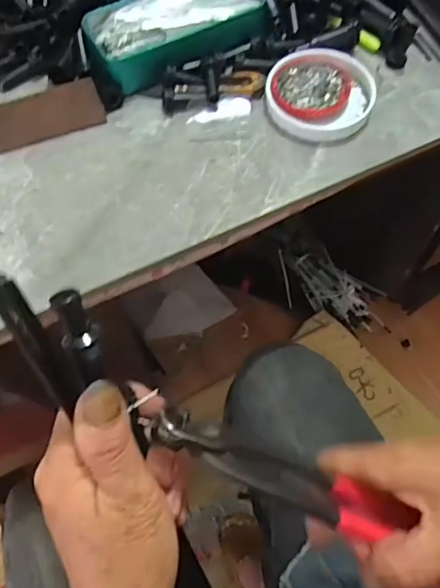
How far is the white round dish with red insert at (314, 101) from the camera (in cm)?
44.4
